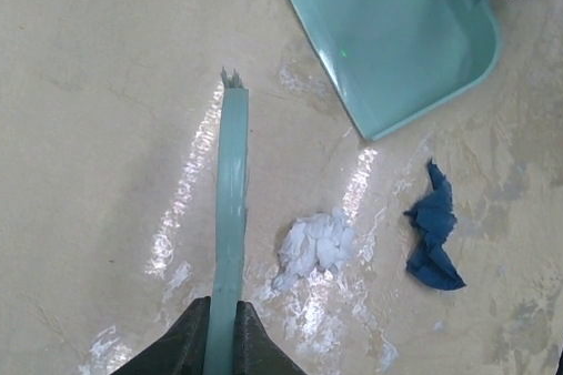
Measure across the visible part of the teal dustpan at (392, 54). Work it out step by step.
True size ≈ 14.6 cm
Edge pixels: (318, 54), (498, 54)
Size in the image = 498 - 318 = 180 px
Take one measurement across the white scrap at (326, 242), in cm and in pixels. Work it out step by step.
True size ≈ 5.7 cm
Edge pixels: (279, 259), (354, 233)
Size in the image = sqrt((354 - 279)^2 + (259 - 233)^2) = 79 px
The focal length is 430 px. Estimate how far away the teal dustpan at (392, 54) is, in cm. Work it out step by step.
Distance = focal length * true size / size in the image = 430 * 14.6 / 180 = 34.9 cm
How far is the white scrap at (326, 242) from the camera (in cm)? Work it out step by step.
Distance = focal length * true size / size in the image = 430 * 5.7 / 79 = 31.0 cm
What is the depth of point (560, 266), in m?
0.354
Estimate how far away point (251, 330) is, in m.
0.113
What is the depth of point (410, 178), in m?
0.344
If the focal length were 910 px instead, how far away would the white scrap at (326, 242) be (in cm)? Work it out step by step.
Distance = focal length * true size / size in the image = 910 * 5.7 / 79 = 65.7 cm
